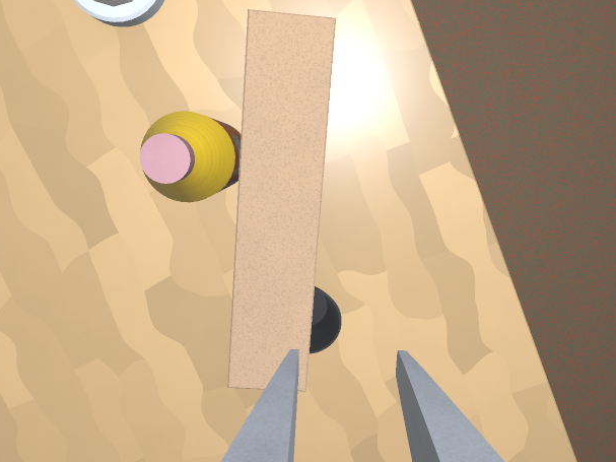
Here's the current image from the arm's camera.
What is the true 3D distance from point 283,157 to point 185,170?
~93 mm
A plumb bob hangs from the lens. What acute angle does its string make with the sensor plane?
~80 deg
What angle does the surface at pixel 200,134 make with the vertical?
~29 deg
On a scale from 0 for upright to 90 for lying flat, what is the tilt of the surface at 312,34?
~90 deg
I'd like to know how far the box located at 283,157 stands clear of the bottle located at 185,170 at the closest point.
~20 mm
